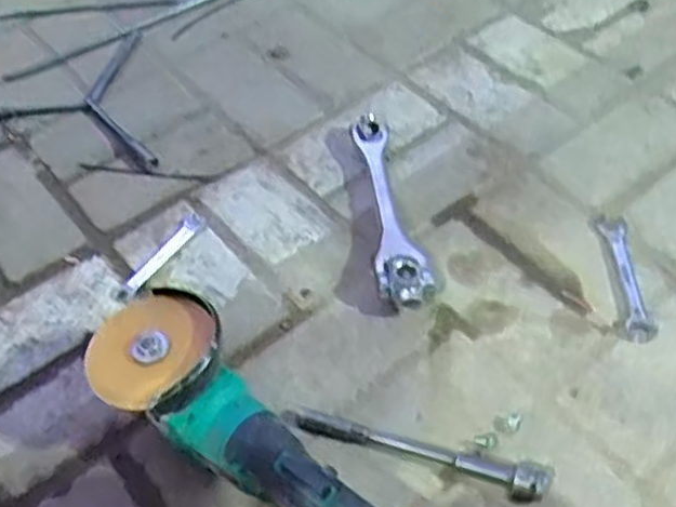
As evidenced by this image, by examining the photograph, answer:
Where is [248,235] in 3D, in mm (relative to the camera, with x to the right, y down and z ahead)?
(-89, -18, 773)

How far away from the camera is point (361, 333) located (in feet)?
2.316

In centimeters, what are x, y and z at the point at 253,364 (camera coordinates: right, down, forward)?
(-7.5, 9.9, 69.1)

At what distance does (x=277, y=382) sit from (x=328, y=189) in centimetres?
23.1

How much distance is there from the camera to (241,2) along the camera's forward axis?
101.2 centimetres

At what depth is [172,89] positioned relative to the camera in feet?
2.985

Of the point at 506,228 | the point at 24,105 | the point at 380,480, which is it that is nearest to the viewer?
the point at 380,480

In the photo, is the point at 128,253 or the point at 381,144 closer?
the point at 128,253

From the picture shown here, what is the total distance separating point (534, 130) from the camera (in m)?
0.879

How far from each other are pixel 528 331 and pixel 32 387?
44.0cm

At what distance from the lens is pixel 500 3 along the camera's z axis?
1022 millimetres

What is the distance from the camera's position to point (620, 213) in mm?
789

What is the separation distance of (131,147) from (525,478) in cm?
52.9

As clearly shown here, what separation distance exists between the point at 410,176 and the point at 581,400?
29.1 centimetres

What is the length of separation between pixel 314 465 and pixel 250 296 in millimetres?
216

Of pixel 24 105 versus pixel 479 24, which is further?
pixel 479 24

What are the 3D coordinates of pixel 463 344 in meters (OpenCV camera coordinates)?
(0.111, 0.080, 0.693)

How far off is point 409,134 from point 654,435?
39.8cm

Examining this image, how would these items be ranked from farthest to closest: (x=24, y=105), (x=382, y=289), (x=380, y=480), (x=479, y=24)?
1. (x=479, y=24)
2. (x=24, y=105)
3. (x=382, y=289)
4. (x=380, y=480)

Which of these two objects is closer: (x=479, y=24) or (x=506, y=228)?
(x=506, y=228)

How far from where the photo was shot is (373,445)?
631mm

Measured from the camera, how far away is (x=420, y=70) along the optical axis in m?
0.936

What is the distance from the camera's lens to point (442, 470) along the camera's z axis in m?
0.617
